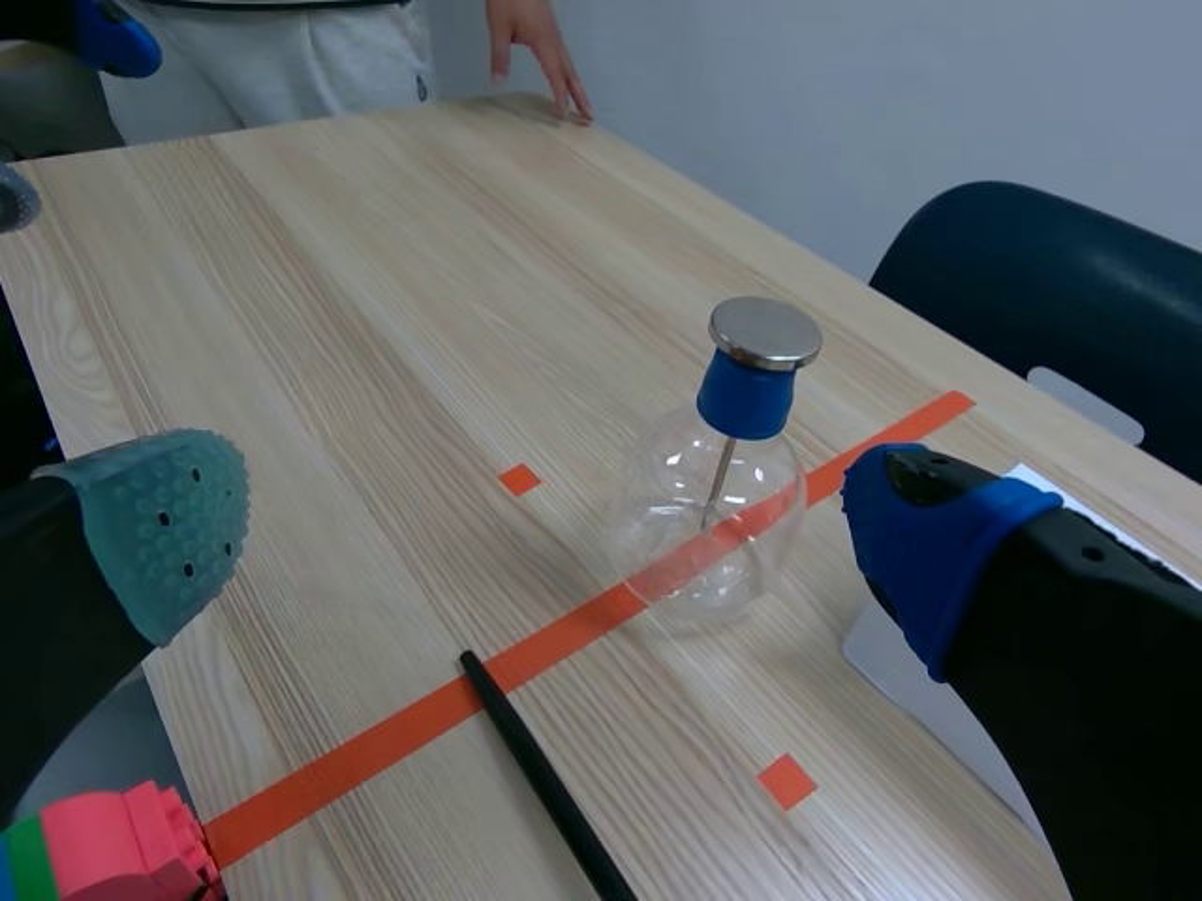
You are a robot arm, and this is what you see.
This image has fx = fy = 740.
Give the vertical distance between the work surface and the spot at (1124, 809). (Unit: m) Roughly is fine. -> 0.26 m
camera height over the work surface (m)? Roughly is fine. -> 0.32 m
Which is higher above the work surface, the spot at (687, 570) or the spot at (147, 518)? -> The spot at (147, 518)
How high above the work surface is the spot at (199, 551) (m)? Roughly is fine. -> 0.24 m
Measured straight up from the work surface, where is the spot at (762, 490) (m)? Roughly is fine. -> 0.09 m
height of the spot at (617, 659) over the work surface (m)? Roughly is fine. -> 0.00 m
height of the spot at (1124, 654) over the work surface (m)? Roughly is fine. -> 0.27 m
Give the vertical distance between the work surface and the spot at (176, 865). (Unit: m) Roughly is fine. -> 0.03 m
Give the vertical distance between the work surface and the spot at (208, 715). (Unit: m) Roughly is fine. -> 0.00 m
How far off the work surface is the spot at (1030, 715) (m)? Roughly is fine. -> 0.25 m
